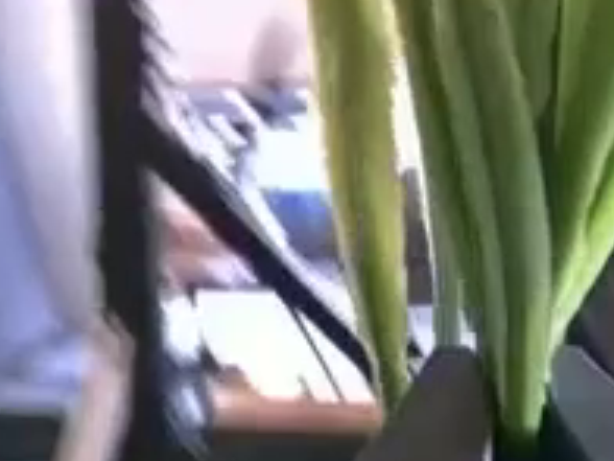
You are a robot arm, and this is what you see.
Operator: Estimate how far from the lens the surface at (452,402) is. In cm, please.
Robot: 8.8 cm
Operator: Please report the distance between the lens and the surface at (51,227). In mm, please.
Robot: 3382 mm
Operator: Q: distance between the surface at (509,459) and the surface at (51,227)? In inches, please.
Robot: 133.7 in
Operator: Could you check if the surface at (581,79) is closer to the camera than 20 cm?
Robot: Yes
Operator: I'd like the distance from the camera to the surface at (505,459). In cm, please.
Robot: 8.6 cm
